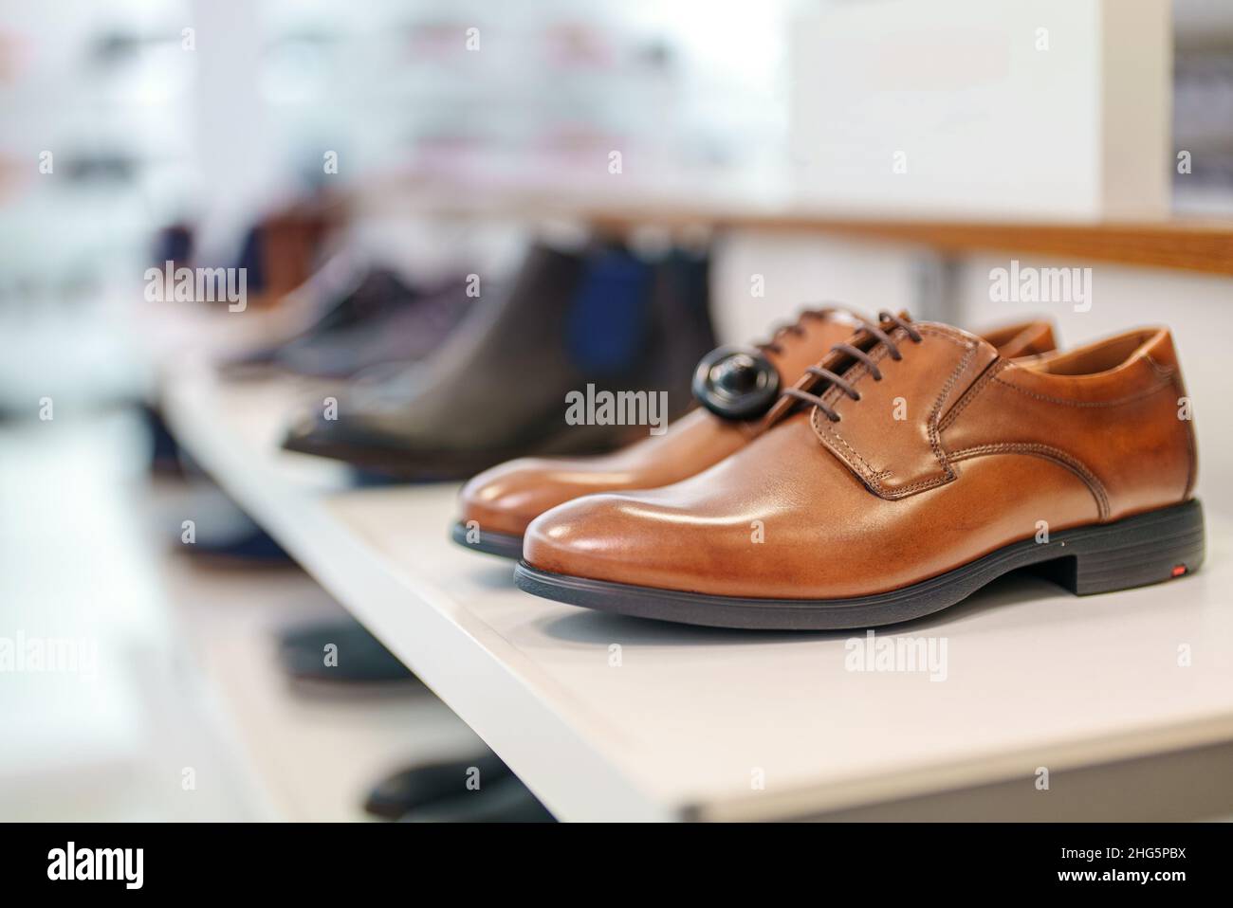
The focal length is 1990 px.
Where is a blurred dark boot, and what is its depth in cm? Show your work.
Pixel: (529, 371)
Endpoints: (288, 448), (703, 294)
Size in pixels = sqrt((703 - 288)^2 + (448 - 294)^2) = 443 px
Actual size: about 26.8 cm
Distance = focal length * actual size / size in pixels = 1990 * 26.8 / 443 = 120.4 cm
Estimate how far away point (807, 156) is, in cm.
153.5
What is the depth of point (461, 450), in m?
1.164
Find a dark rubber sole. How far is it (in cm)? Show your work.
Pixel: (1057, 559)
Endpoints: (524, 589), (1200, 550)
Size in pixels = sqrt((1200 - 524)^2 + (589 - 550)^2) = 677 px
Actual size: about 28.2 cm
Distance = focal length * actual size / size in pixels = 1990 * 28.2 / 677 = 82.9 cm
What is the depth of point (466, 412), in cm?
117.2
